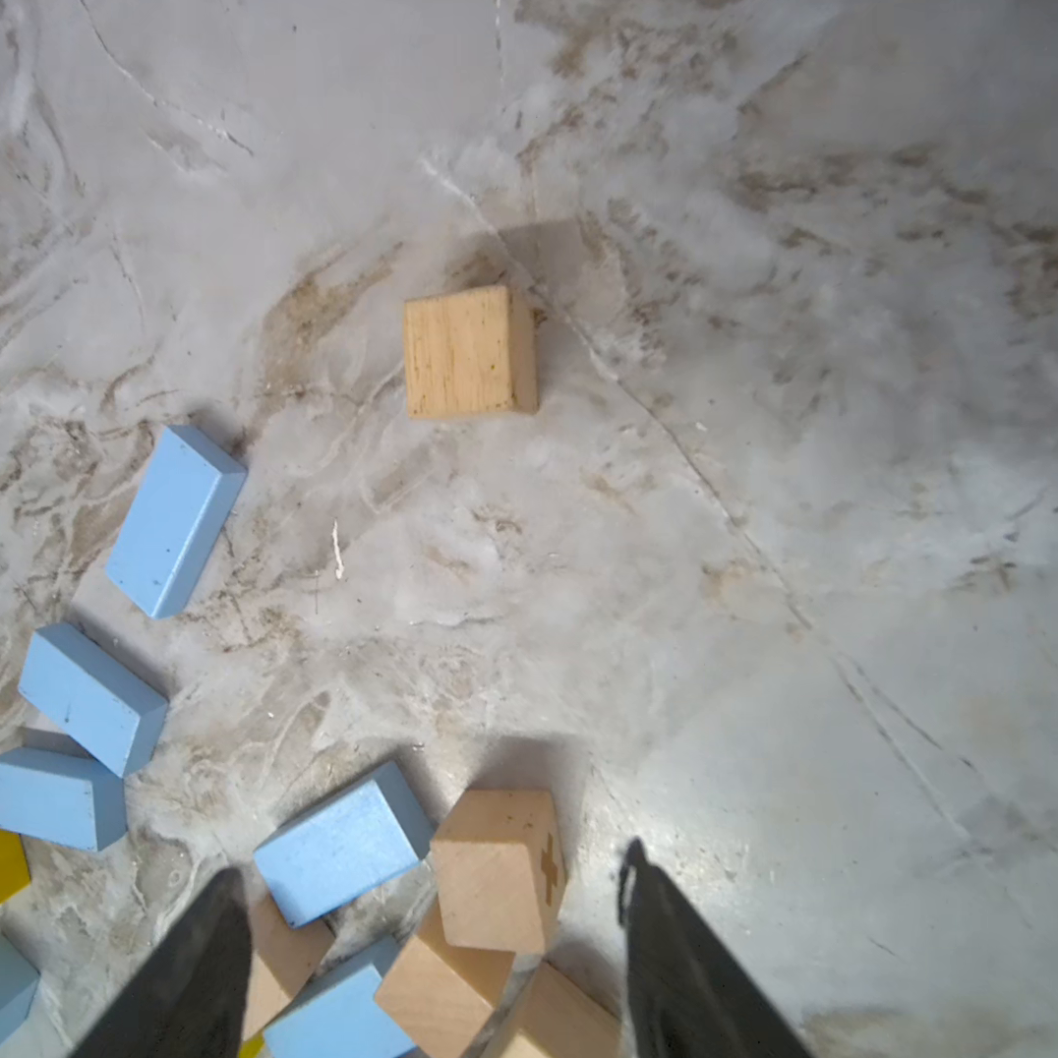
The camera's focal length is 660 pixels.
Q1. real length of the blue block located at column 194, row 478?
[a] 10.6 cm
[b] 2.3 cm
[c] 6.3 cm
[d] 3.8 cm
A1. c

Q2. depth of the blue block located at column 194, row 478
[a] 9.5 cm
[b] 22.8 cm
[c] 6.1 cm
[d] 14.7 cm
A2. b

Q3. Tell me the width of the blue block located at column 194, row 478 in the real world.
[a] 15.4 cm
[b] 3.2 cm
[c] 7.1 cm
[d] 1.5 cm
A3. b

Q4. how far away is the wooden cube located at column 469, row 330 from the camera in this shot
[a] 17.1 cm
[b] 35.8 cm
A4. a

